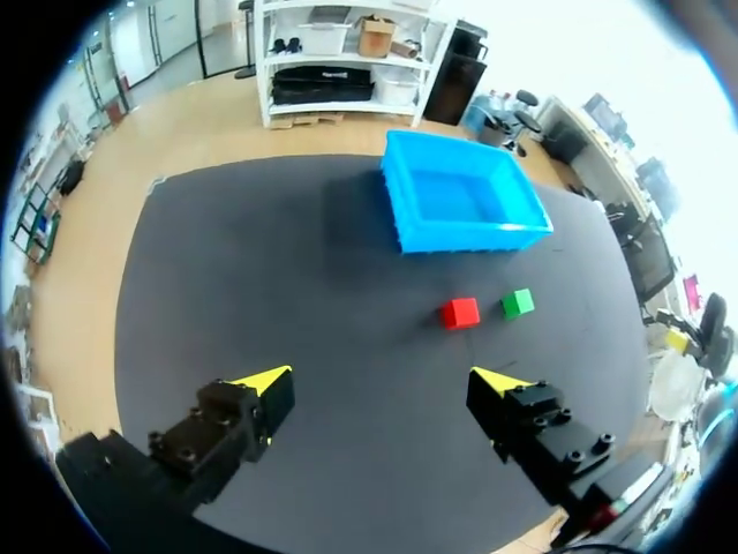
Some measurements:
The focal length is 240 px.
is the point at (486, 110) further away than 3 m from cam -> Nope.
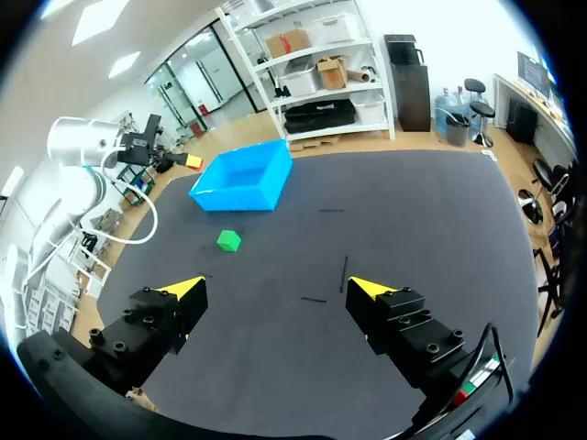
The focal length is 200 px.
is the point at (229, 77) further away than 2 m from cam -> Yep.
